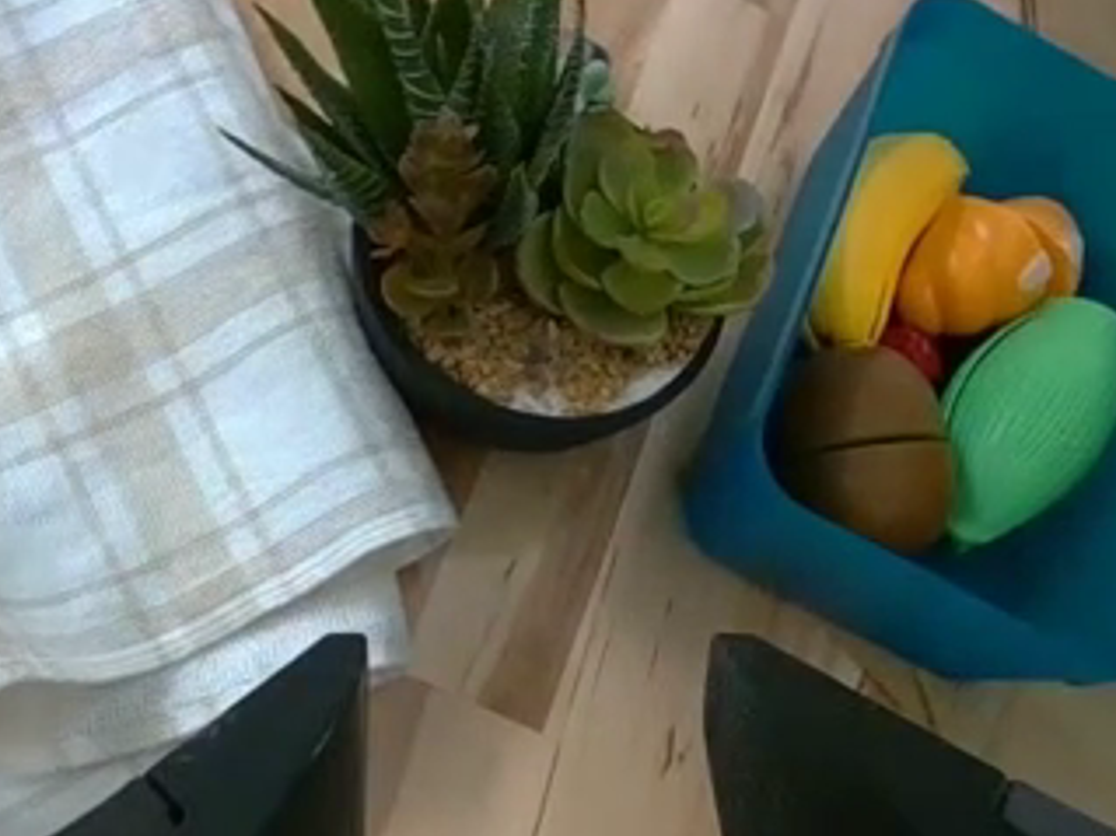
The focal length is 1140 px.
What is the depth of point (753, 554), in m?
0.321
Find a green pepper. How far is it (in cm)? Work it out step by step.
Location: (1040, 418)
Opposite edges: (966, 359), (1082, 475)
Size in the image = √((1082 - 966)² + (475 - 359)²) = 164 px
Actual size ≈ 4.9 cm
Depth = focal length × actual size / size in the image = 1140 × 4.9 / 164 = 34.1 cm
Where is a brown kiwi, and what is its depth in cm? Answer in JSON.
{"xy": [865, 445], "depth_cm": 31.5}
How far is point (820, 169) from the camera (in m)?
0.360
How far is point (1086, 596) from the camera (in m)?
0.322
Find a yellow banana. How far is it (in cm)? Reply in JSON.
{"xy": [886, 229], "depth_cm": 35.8}
